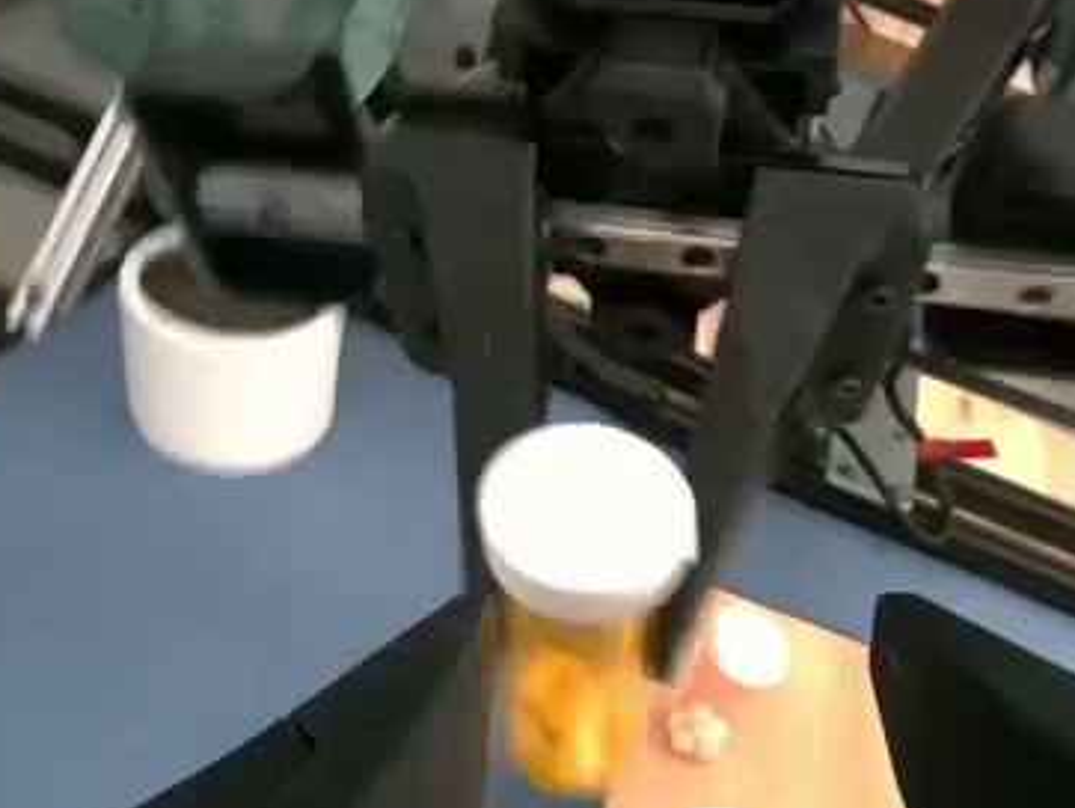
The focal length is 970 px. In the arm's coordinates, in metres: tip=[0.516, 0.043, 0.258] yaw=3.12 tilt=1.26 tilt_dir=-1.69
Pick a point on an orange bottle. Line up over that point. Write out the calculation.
Orange bottle: pixel (574, 607)
Spot straight below the gripper: below the image
Error right in the image ≈ -0.015 m
Error up in the image ≈ 0.007 m
Image right, in the arm's axes = (cos(yaw), sin(yaw)) = (cos(3.12), sin(3.12)) = (-1.000, 0.022)
Image up, in the arm's axes = (-sin(yaw), cos(yaw)) = (-0.022, -1.000)
Move = error right · image right + error up · image up = -0.015 · (-1.000, 0.022) + 0.007 · (-0.022, -1.000) = (0.015, -0.007) m
Goal = tip + move = (0.516, 0.043) + (0.015, -0.007) = (0.531, 0.036) m
Distance to move = √(0.015² + (-0.007)²) = 0.017 m
Lined up before the move (within 0.02 m)? 0.017 < 0.02, so yes
